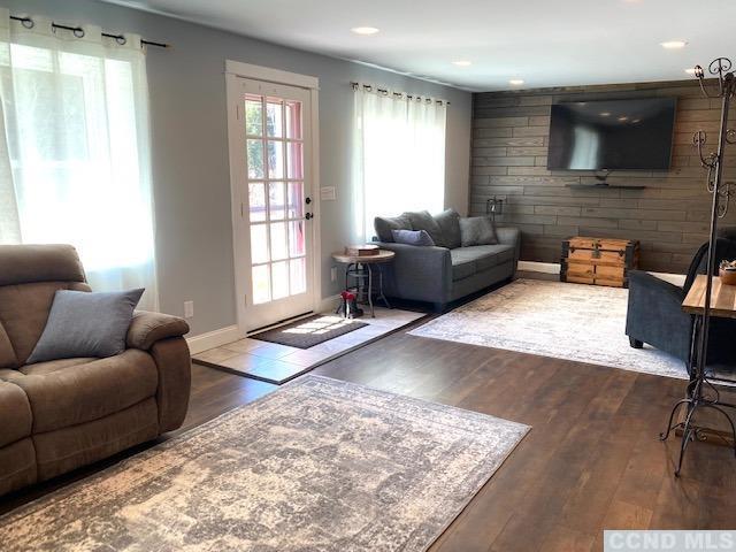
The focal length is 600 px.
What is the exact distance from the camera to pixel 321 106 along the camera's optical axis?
17.5 ft

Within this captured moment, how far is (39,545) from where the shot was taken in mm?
2141

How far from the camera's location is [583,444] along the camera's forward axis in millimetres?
2998

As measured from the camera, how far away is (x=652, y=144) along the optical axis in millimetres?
6852

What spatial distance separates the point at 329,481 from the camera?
8.53 feet

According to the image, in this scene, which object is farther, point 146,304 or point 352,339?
point 352,339

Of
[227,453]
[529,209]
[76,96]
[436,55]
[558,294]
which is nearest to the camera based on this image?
[227,453]

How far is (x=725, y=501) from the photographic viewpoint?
8.09 ft

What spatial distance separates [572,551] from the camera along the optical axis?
215cm

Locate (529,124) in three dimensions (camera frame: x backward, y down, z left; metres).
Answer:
(-7.68, -1.95, -2.08)

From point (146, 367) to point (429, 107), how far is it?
5.06 metres

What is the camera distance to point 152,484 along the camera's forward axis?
255 centimetres

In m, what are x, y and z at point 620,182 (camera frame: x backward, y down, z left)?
(-7.24, -1.14, -3.07)

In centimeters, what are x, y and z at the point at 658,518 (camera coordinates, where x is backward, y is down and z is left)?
(-236, 96, -115)

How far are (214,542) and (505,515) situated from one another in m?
1.13

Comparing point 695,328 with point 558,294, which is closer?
point 695,328

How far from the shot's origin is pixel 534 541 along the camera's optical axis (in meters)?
2.22

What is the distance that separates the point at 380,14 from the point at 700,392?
2.88 metres

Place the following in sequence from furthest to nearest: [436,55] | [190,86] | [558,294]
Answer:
[558,294]
[436,55]
[190,86]

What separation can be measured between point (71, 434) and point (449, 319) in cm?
355

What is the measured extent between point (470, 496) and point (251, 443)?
3.64 feet

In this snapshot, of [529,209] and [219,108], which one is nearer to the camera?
[219,108]

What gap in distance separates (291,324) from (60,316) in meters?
2.38
